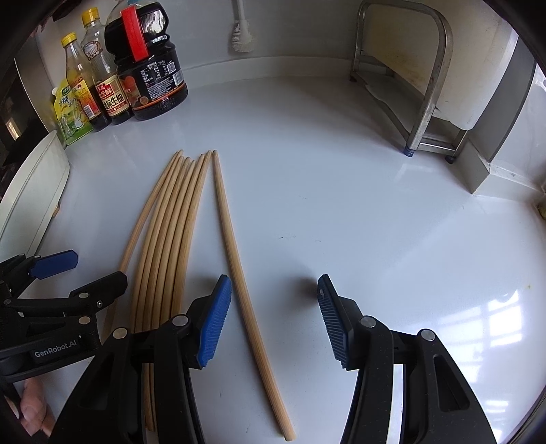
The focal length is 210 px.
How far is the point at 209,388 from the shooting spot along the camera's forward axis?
0.10 metres

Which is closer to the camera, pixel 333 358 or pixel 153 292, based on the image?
pixel 333 358

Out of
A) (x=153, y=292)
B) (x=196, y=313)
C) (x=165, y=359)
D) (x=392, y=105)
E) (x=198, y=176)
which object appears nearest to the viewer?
(x=165, y=359)

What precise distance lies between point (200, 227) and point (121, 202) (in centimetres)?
10.5

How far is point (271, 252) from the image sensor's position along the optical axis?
0.454ft

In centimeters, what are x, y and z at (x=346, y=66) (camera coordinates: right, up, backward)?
(12.6, 28.8, -26.3)

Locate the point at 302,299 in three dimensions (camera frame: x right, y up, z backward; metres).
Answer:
(0.017, -0.040, -0.123)

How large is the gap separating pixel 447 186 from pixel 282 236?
0.18 m

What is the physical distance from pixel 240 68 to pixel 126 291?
36.2cm

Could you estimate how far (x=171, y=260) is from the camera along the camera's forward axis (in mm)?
133

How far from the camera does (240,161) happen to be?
182mm

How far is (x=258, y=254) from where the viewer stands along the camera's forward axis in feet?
0.45

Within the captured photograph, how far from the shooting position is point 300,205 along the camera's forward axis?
15.6 cm

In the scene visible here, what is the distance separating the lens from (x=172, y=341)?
6.4 centimetres

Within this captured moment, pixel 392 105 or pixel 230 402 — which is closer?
pixel 230 402

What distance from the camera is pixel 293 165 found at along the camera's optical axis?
0.18 meters

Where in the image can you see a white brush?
(242, 34)

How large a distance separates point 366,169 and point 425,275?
10.4 cm
